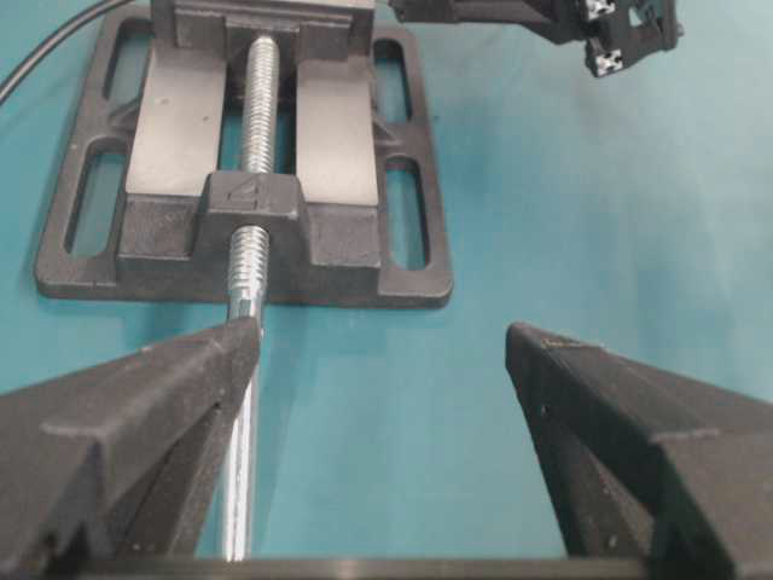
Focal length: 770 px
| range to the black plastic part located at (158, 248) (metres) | 0.270 |
